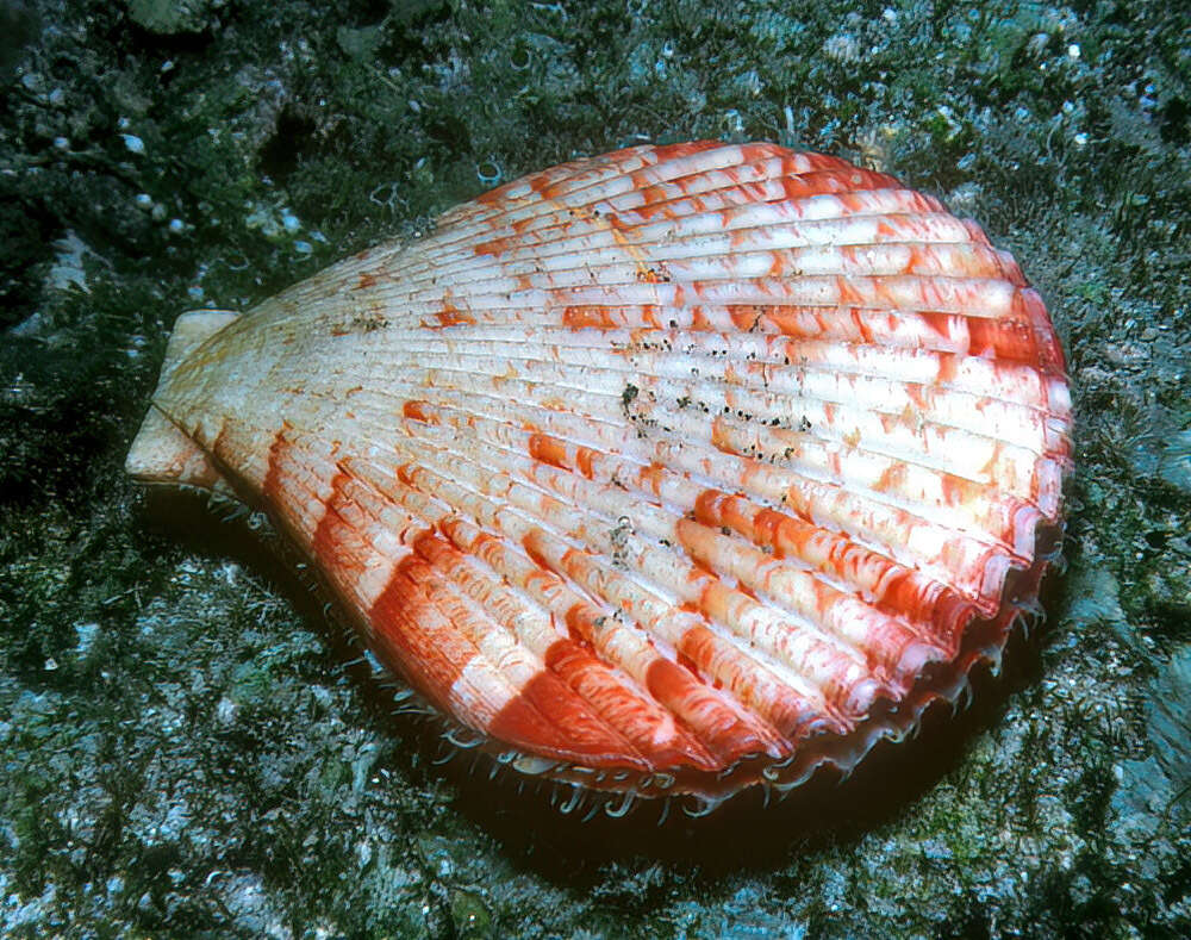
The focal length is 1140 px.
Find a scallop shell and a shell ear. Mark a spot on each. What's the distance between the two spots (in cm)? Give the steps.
Scallop shell: pixel (656, 456), depth ≈ 8.6 cm
Shell ear: pixel (157, 427), depth ≈ 9.7 cm
Offset in the image plane ≈ 4.2 cm
Depth offset = 9.7 - 8.6 = 1.1 cm
Straight-line distance = √(offset in the image plane² + depth offset²) = √(4.2² + 1.1²) = 4.3 cm
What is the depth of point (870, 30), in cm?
11.3
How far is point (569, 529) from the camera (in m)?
0.084
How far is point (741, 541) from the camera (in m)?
0.082
